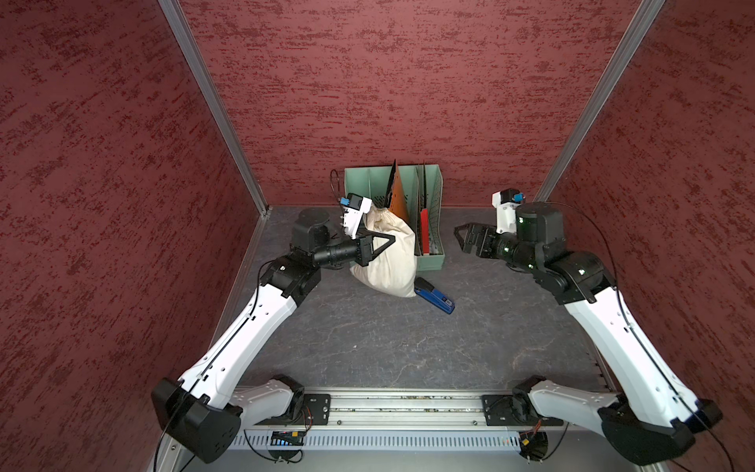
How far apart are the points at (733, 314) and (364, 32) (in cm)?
103.2
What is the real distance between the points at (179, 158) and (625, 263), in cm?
126.9
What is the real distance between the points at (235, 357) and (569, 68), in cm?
109.6
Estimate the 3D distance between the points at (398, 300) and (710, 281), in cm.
74.7
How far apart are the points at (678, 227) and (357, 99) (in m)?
0.903
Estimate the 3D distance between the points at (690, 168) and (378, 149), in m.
0.836
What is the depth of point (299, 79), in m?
0.856
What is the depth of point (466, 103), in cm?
91.1
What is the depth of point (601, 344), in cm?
42.6
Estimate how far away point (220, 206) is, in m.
0.963
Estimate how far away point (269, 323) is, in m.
0.462
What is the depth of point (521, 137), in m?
1.009
